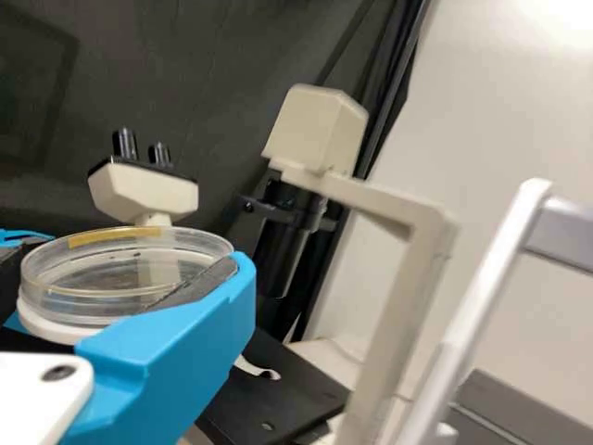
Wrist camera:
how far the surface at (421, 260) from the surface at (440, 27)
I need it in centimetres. Looks like 103.9 cm.
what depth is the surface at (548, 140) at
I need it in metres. The camera is 0.967 m from the surface at (548, 140).
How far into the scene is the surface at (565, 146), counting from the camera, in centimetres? The depth is 94.8 cm.
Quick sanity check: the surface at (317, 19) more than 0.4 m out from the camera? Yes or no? yes
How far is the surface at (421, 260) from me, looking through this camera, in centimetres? 32.9 cm, roughly.
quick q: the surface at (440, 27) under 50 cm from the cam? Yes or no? no
